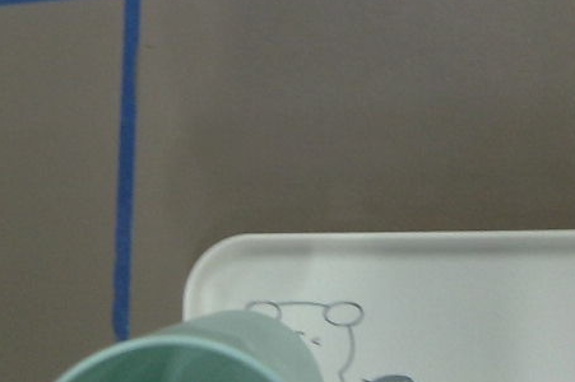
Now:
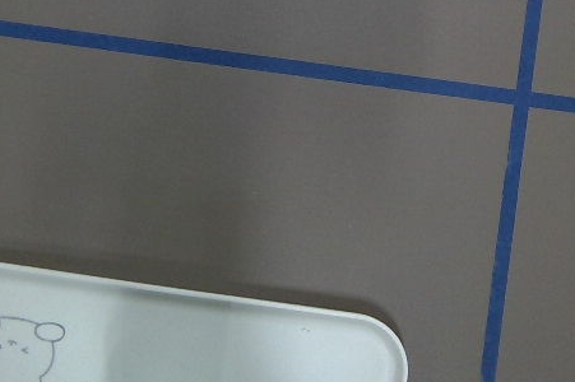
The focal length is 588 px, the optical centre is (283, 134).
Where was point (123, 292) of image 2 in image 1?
[426, 248]
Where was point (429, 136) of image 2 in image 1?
out of view
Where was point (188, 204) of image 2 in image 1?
[482, 131]
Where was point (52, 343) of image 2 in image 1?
[349, 327]
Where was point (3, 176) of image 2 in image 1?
[254, 138]
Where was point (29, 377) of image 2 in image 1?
[328, 374]
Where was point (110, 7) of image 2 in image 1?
out of view
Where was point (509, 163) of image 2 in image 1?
out of view
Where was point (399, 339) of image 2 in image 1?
out of view
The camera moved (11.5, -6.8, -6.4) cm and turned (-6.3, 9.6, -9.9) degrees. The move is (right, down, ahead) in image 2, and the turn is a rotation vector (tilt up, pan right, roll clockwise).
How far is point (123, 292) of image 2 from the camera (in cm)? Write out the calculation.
Same point in image 1: (426, 248)
Lens distortion: small
With the camera's turn undone = (426, 248) rotated by (6.3, -9.6, 9.9) degrees = (309, 194)
Disparity in x = 309 - 123 = 186 px
Pixels from centre = 309 - 283 = 26 px
Depth = (focal length * move right - pixels from centre * move ahead) / disparity = (588 * 11.5 - 26 * (-6.4)) / 186 = (6762 - (-166.4)) / 186 = 6928.4 / 186 = 37.2 cm
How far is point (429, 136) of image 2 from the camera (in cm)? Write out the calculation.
Same point in image 1: out of view, so can't triangulate
Depth: about 38.5 cm
